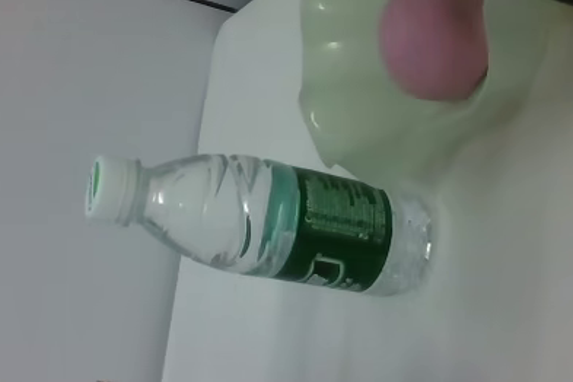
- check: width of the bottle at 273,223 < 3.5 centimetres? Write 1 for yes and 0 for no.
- 0
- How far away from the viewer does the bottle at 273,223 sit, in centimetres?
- 42.8 centimetres
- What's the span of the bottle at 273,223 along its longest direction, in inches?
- 7.0 inches
